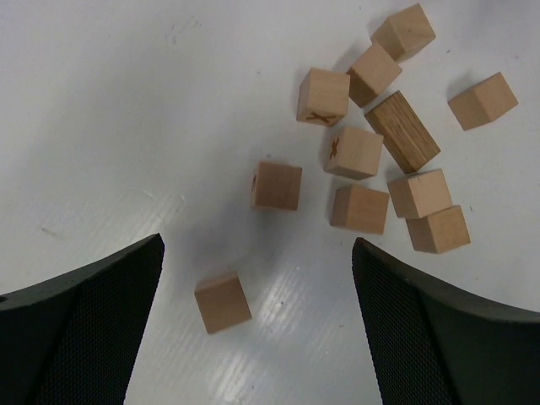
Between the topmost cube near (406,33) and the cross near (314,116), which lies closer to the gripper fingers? the cross
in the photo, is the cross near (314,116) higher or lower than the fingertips higher
